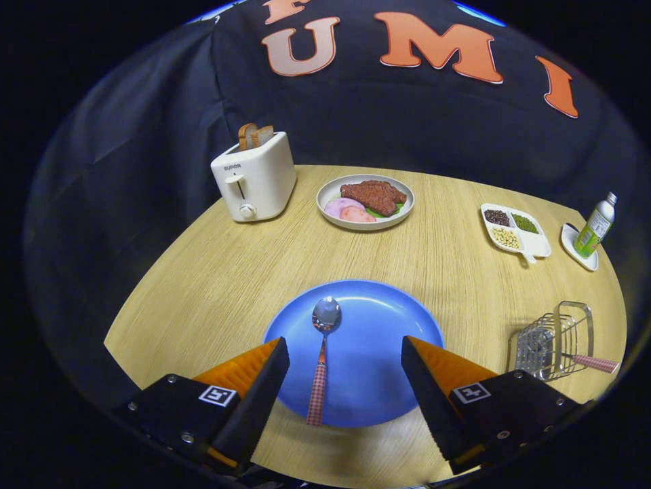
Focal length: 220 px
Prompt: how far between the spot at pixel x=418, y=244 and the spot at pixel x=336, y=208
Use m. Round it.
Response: 0.18 m.

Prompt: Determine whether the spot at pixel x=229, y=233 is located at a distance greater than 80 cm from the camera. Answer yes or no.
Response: No.

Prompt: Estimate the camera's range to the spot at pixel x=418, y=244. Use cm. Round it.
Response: 36 cm.

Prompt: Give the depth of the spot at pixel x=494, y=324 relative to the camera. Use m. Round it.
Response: 0.22 m.

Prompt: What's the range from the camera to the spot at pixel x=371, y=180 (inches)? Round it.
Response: 21 in.

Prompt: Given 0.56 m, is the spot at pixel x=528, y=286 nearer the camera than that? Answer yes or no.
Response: Yes.

